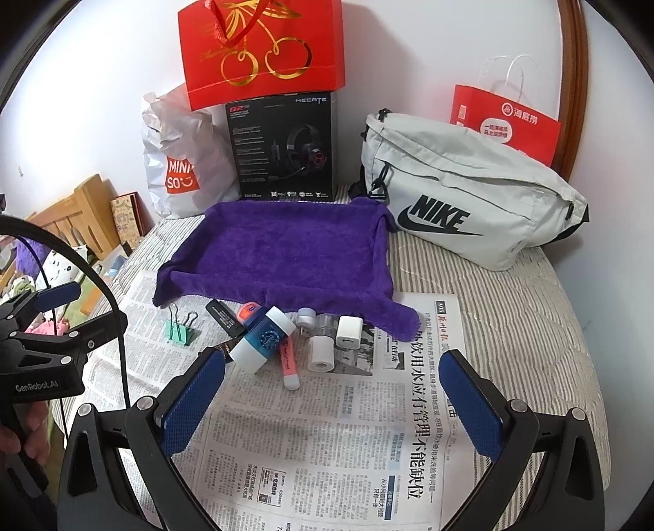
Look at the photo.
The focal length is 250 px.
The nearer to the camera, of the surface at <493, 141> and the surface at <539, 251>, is the surface at <493, 141>.
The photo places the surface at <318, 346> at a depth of 25.9 cm.
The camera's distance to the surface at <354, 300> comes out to 29.2 cm.
